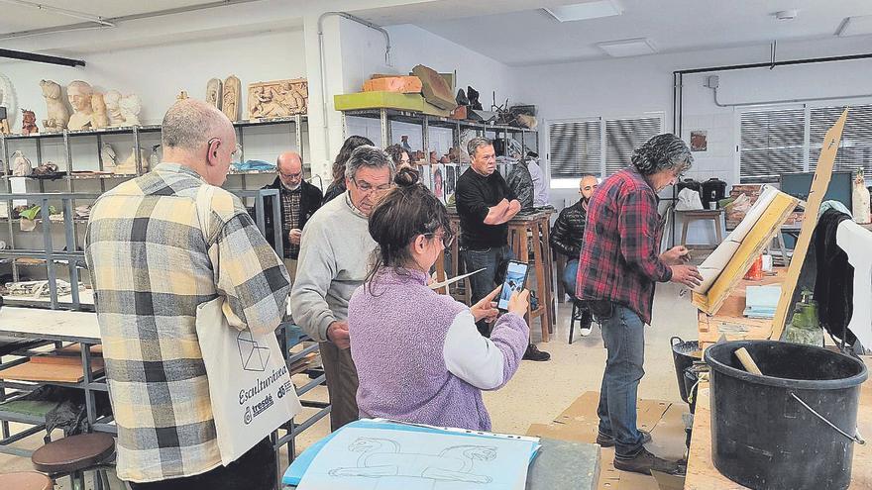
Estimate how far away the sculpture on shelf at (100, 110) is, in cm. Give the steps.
Opposite edges: (97, 91), (101, 128)
Physical size: about 35.6 cm
Apparent size = sqrt((101 - 97)^2 + (128 - 91)^2) = 37 px
Focal length: about 650 px
Depth = focal length * physical size / apparent size = 650 * 35.6 / 37 = 625.4 cm
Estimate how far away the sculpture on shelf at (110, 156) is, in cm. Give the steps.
Opposite edges: (105, 142), (110, 171)
Physical size: about 28.4 cm
Apparent size = sqrt((110 - 105)^2 + (171 - 142)^2) = 29 px
Depth = focal length * physical size / apparent size = 650 * 28.4 / 29 = 636.6 cm
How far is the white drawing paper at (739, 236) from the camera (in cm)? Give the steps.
Opposite edges: (773, 186), (693, 290)
Physical size: about 45.9 cm
Apparent size = sqrt((773 - 693)^2 + (290 - 186)^2) = 131 px
Depth = focal length * physical size / apparent size = 650 * 45.9 / 131 = 227.7 cm
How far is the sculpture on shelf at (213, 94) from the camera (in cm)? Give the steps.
Opposite edges: (216, 77), (214, 107)
Physical size: about 25.8 cm
Apparent size = sqrt((216 - 214)^2 + (107 - 77)^2) = 30 px
Depth = focal length * physical size / apparent size = 650 * 25.8 / 30 = 559.0 cm
